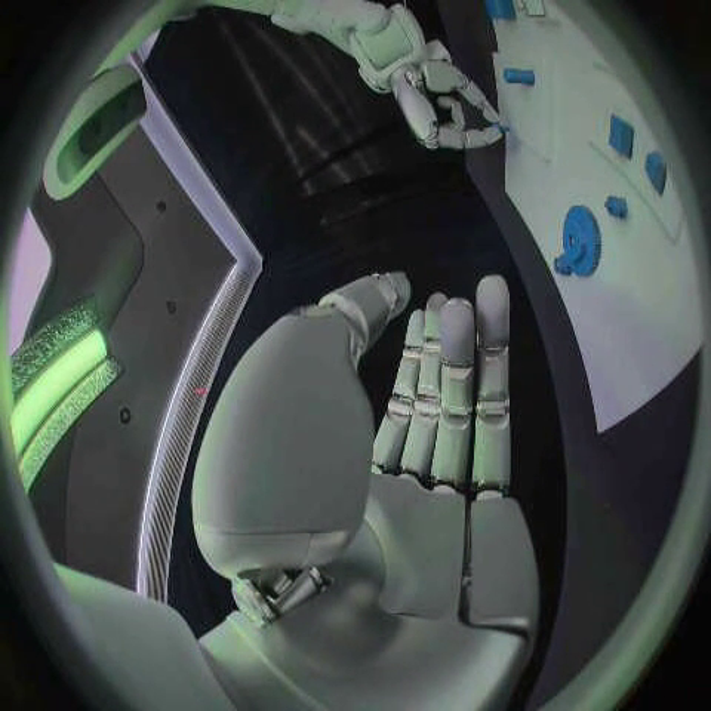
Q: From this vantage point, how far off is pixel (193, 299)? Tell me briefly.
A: I'd say 100.9 centimeters.
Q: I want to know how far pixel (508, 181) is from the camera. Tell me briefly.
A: Approximately 24.5 centimeters.
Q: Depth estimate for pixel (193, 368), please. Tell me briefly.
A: Depth: 100.3 centimeters.
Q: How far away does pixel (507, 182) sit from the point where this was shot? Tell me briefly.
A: 25.1 centimeters or so.
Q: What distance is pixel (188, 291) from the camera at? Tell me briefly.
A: Maybe 97.4 centimeters.
